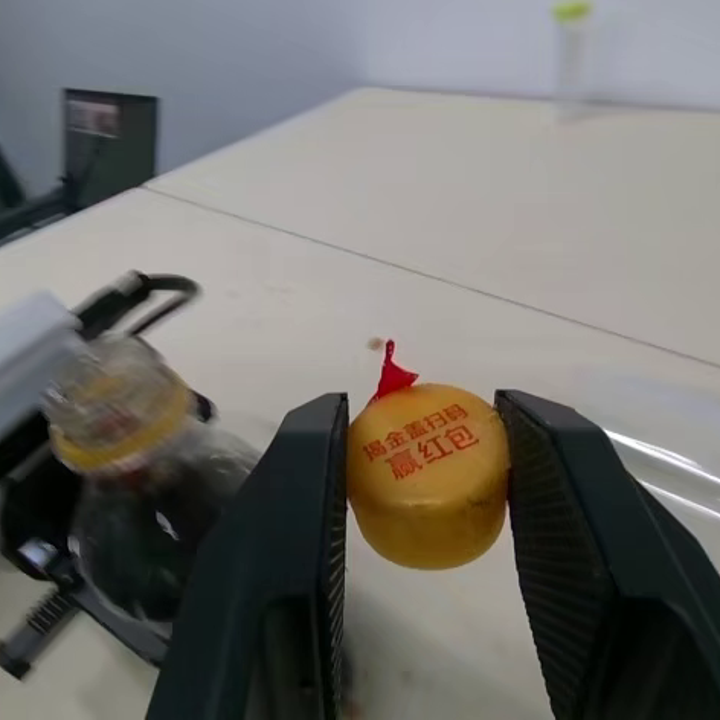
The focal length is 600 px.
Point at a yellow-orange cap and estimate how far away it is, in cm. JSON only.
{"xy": [427, 472], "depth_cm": 8.6}
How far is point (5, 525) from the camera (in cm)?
17.3
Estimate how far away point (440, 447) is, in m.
0.09
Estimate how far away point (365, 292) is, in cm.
45.5
